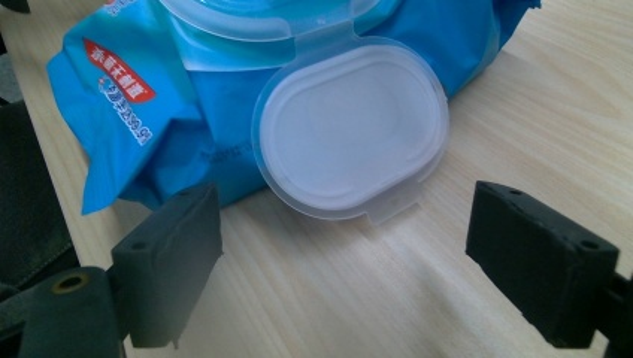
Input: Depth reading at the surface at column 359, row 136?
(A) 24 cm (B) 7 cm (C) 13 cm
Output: C
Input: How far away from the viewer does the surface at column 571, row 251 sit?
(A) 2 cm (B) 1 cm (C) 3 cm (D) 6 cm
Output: D
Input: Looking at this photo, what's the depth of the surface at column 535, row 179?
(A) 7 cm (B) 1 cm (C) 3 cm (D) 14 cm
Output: D
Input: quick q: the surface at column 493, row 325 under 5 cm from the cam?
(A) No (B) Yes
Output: A
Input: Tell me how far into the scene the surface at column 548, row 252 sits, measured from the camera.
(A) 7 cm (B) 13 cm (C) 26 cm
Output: A
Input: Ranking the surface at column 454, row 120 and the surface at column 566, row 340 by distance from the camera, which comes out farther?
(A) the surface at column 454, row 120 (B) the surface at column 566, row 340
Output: A
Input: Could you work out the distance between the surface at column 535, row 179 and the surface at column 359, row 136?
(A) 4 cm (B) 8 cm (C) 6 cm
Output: B
